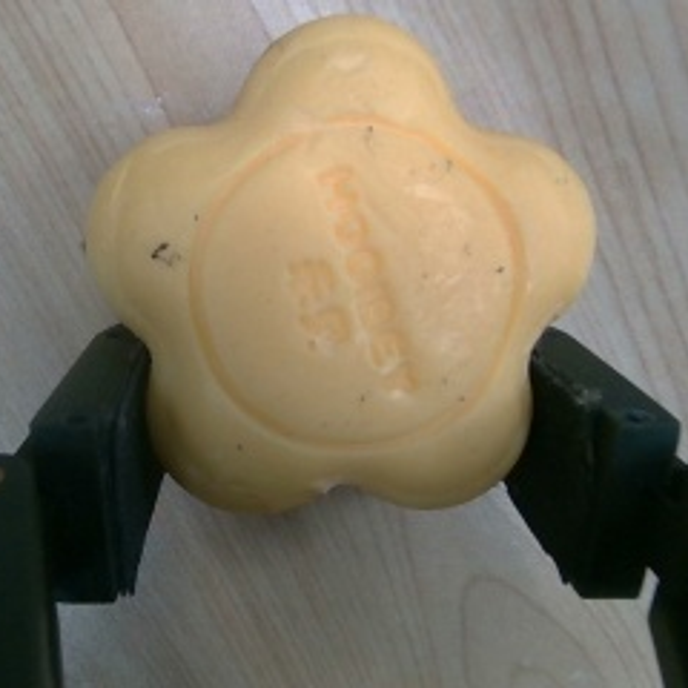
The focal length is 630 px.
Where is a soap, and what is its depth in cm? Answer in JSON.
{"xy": [336, 265], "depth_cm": 6.2}
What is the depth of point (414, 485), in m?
0.07
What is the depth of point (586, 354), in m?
0.08
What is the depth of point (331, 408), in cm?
6.5
